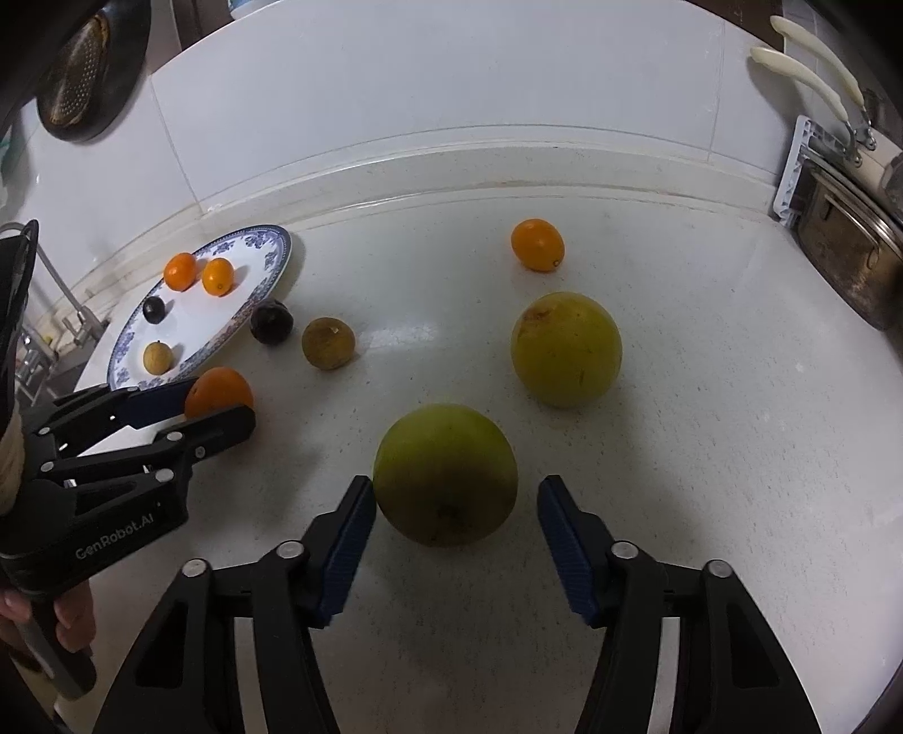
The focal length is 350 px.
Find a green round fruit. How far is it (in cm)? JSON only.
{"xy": [443, 467], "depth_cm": 9.7}
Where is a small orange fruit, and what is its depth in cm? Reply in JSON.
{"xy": [537, 243], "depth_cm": 19.8}
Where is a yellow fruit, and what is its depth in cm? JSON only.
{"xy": [161, 365], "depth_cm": 18.8}
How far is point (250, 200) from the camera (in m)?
0.281
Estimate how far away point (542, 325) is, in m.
0.129
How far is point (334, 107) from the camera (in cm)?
22.9
